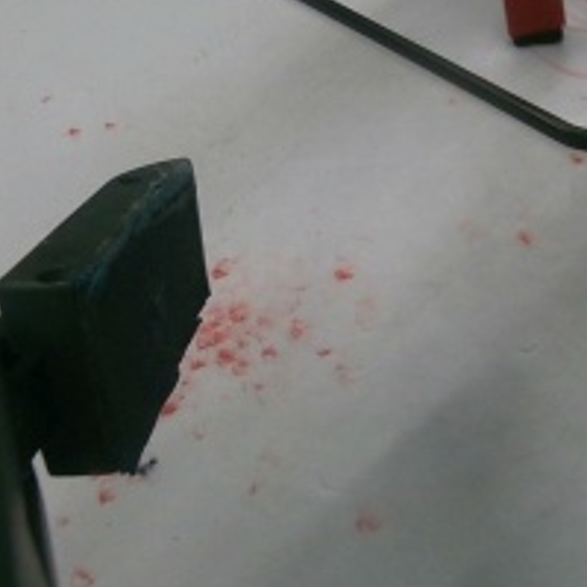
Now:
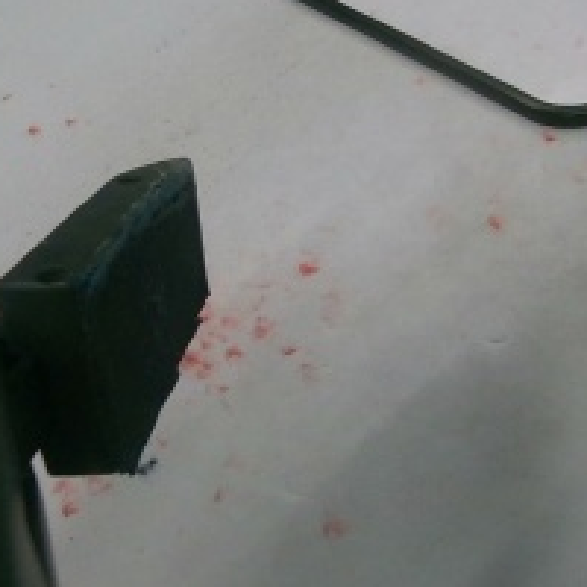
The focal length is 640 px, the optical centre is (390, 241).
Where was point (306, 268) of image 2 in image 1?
[341, 274]
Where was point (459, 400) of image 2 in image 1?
[490, 405]
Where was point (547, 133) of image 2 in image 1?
[575, 155]
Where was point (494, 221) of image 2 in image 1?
[524, 236]
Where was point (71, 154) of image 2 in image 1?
[111, 156]
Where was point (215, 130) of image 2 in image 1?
[253, 139]
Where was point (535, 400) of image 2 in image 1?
[564, 407]
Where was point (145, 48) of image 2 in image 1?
[184, 58]
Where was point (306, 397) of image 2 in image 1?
[341, 397]
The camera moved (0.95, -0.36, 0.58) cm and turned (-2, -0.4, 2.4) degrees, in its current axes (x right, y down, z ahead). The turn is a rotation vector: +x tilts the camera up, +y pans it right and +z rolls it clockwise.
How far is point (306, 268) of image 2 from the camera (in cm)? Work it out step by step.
Same point in image 1: (341, 274)
Lens distortion: small
Without the rotation = (341, 274) rotated by (2, 0.4, -2.4) degrees = (347, 254)
Disparity in x = 347 - 306 = 41 px
Pixels from centre = 347 - 390 = -43 px
Depth = (focal length * move right - pixels from centre * move ahead) / disparity = (640 * 0.95 - (-43) * 0.58) / 41 = (608 - (-24.94)) / 41 = 632.94 / 41 = 15.4 cm
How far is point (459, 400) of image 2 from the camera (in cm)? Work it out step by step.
Same point in image 1: (490, 405)
Lens distortion: small
Without the rotation = (490, 405) rotated by (2, 0.4, -2.4) degrees = (500, 377)
Disparity in x = 500 - 459 = 41 px
Pixels from centre = 500 - 390 = 110 px
Depth = (focal length * move right - pixels from centre * move ahead) / disparity = (640 * 0.95 - 110 * 0.58) / 41 = (608 - 63.8) / 41 = 544.2 / 41 = 13.3 cm
